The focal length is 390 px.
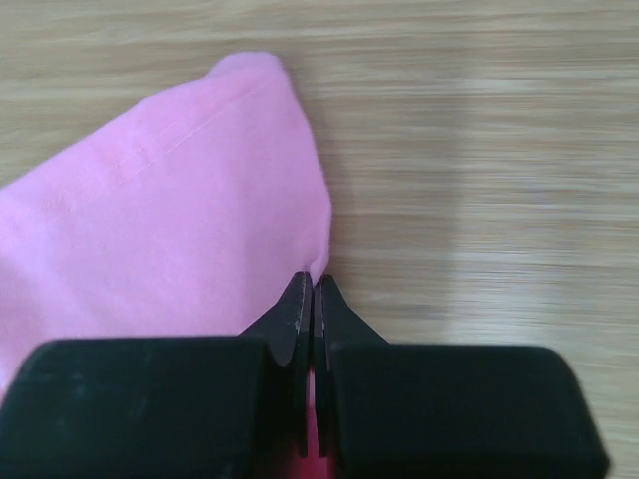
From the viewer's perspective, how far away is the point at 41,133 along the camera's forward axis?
16.0 centimetres

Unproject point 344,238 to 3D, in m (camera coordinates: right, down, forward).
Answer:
(0.009, 0.000, 0.149)

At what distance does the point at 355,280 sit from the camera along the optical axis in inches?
5.88

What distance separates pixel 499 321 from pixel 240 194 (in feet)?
0.353

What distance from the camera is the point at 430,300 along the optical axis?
0.480ft

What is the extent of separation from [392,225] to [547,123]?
6.6cm

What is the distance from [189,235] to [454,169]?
103mm

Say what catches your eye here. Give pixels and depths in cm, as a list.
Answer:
- pink t-shirt (181,200): 15.1 cm

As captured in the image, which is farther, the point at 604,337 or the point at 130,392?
the point at 604,337

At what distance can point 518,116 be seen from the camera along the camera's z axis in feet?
0.459

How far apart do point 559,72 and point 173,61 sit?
0.144 metres

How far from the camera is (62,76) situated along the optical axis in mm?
158

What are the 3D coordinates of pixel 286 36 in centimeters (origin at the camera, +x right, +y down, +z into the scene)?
(-1.3, -7.7, 14.8)

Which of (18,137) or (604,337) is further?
(18,137)

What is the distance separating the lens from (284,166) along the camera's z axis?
0.477 ft

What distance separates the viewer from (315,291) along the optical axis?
4.92 inches

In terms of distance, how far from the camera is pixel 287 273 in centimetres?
14.9
